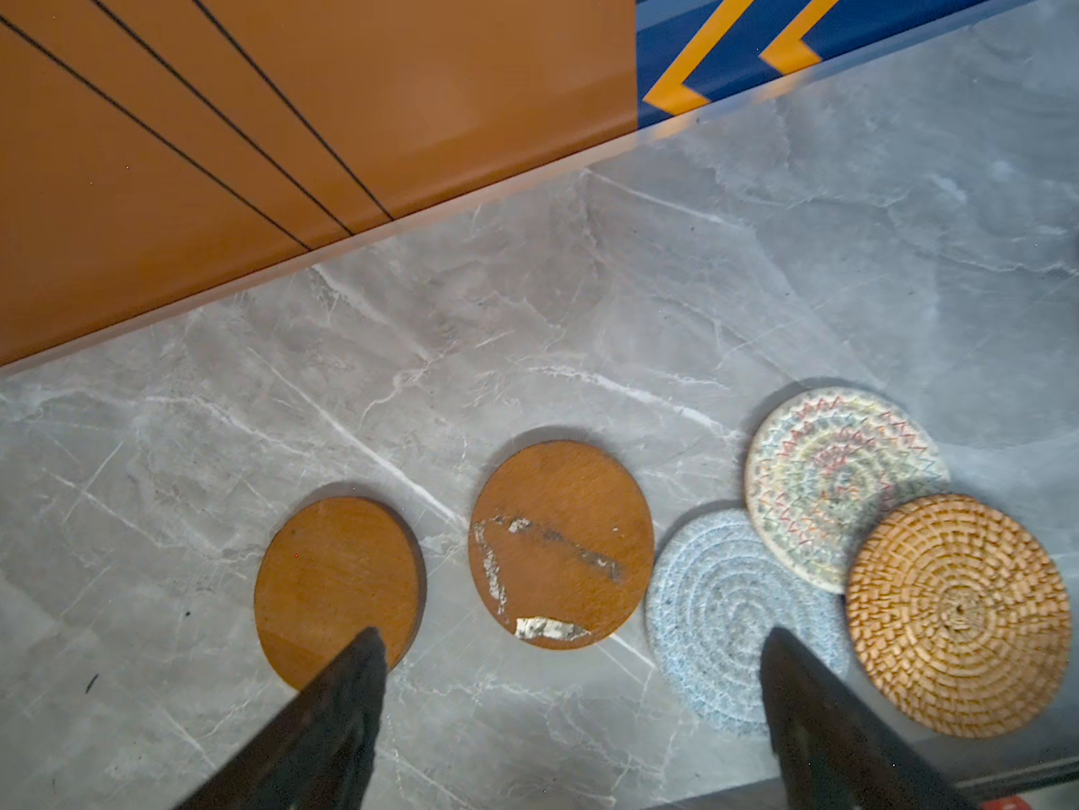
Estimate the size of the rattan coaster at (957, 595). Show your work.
Physical size ≈ 10.7 cm
Edge pixels: (888, 698), (1033, 537)
Apparent size = sqrt((1033 - 888)^2 + (698 - 537)^2) = 217 px
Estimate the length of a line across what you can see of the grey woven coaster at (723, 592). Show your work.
Physical size ≈ 8.8 cm
Edge pixels: (678, 694), (790, 571)
Apparent size = sqrt((790 - 678)^2 + (694 - 571)^2) = 166 px
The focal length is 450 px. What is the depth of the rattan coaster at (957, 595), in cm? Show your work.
Distance = focal length * physical size / apparent size = 450 * 10.7 / 217 = 22.2 cm
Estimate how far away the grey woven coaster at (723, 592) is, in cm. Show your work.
Distance = focal length * physical size / apparent size = 450 * 8.8 / 166 = 23.9 cm
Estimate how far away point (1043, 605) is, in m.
0.227
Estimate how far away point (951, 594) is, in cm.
23.0
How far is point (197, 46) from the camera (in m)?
0.220
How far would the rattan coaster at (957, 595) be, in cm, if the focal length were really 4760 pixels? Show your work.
Distance = focal length * physical size / apparent size = 4760 * 10.7 / 217 = 234.7 cm
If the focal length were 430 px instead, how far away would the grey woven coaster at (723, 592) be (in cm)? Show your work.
Distance = focal length * physical size / apparent size = 430 * 8.8 / 166 = 22.8 cm
